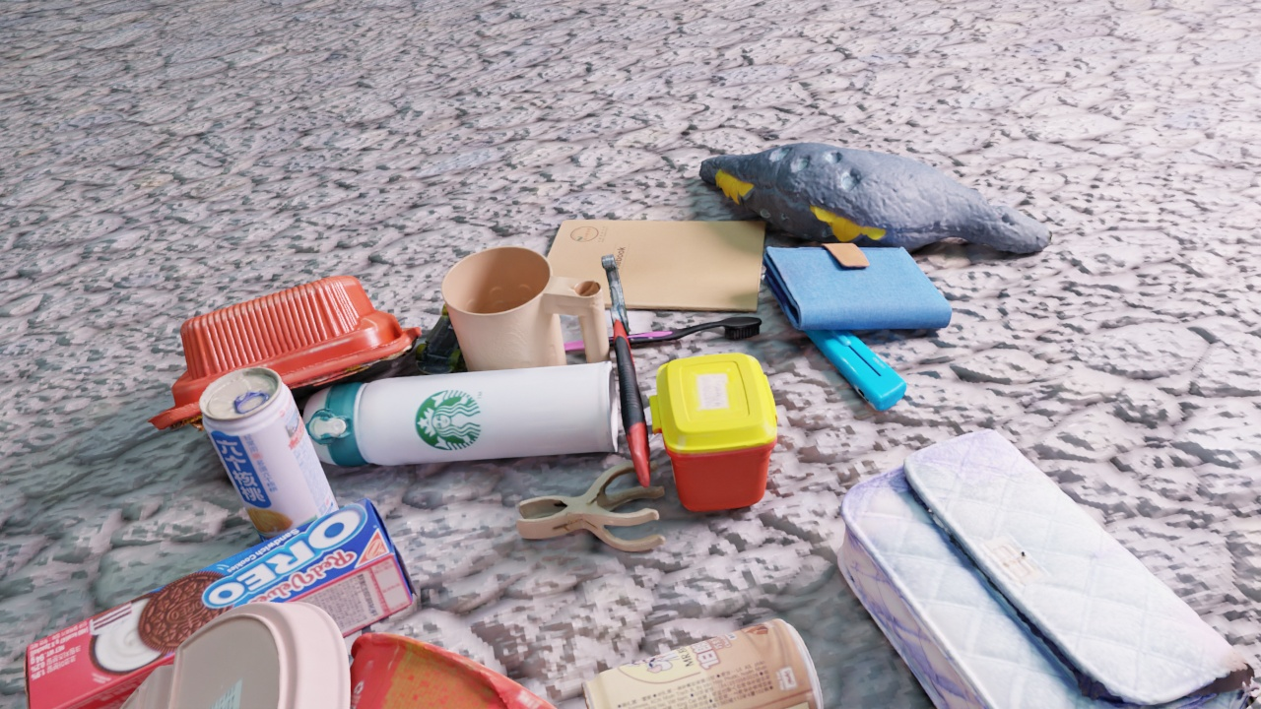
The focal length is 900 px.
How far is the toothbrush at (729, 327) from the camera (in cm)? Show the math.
Opposite edges: (567, 352), (761, 323)
True span across the line of sight ~ 16.5 cm
Span in pixels = sqrt((761 - 567)**2 + (352 - 323)**2) = 196 px
Depth = focal length * true span / span in pixels = 900 * 16.5 / 196 = 75.8 cm
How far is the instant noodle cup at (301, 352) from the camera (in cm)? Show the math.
Opposite edges: (153, 417), (418, 336)
True span across the line of sight ~ 21.3 cm
Span in pixels = sqrt((418 - 153)**2 + (417 - 336)**2) = 277 px
Depth = focal length * true span / span in pixels = 900 * 21.3 / 277 = 69.2 cm
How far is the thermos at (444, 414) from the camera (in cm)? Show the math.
Opposite edges: (306, 428), (620, 406)
True span across the line of sight ~ 22.9 cm
Span in pixels = sqrt((620 - 306)**2 + (428 - 406)**2) = 315 px
Depth = focal length * true span / span in pixels = 900 * 22.9 / 315 = 65.4 cm
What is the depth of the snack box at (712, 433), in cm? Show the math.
Opposite edges: (712, 354), (712, 510)
True span across the line of sight ~ 10.6 cm
Span in pixels = 510 - 354 = 156 px
Depth = focal length * true span / span in pixels = 900 * 10.6 / 156 = 61.2 cm
